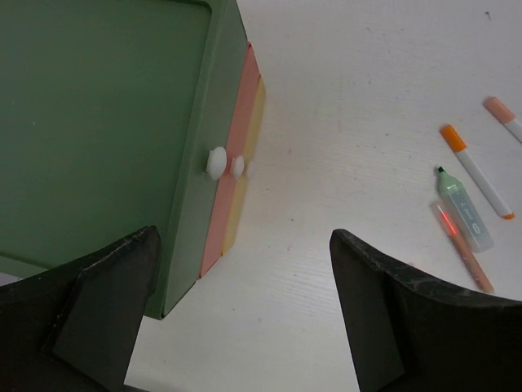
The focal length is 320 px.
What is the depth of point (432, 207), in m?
0.363
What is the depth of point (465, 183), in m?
0.358
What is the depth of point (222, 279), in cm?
40.1
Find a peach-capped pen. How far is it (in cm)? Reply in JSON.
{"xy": [493, 104], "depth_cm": 34.6}
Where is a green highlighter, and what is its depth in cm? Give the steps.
Position in the image: (452, 191)
Endpoints: (439, 167), (484, 250)
Span in pixels = sqrt((484 - 439)^2 + (250 - 167)^2) = 94 px
True span: about 10.4 cm
Distance from the camera = focal length * true span / span in pixels = 320 * 10.4 / 94 = 35.4 cm
